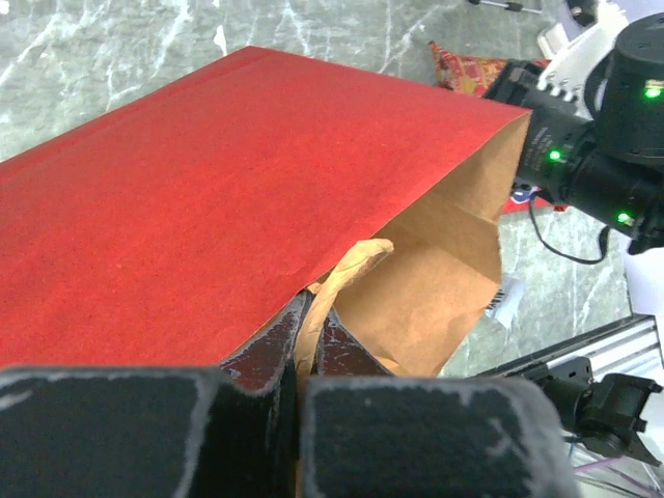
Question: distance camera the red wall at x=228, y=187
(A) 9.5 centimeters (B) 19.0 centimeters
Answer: B

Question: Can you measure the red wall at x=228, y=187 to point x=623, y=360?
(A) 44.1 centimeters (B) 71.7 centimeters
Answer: B

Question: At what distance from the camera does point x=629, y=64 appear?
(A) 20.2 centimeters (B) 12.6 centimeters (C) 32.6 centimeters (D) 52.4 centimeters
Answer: A

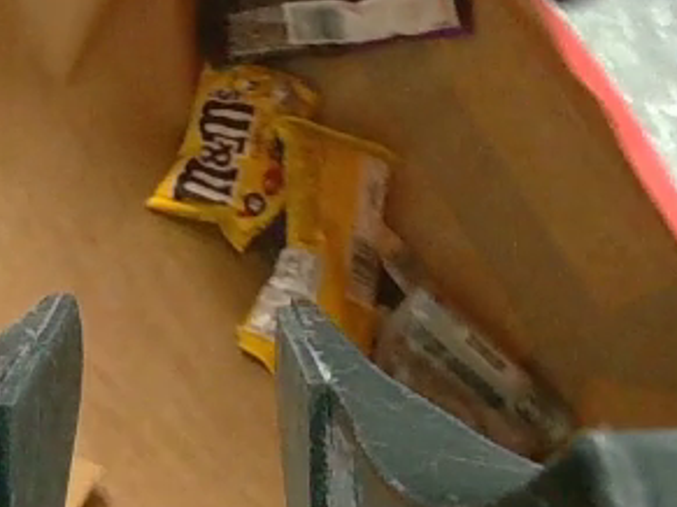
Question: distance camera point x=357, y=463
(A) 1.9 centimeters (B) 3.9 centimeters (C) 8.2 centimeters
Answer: C

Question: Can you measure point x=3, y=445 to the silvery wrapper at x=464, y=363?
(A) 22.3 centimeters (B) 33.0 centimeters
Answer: B

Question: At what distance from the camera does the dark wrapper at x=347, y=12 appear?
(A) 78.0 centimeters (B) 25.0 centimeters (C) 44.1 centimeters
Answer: C

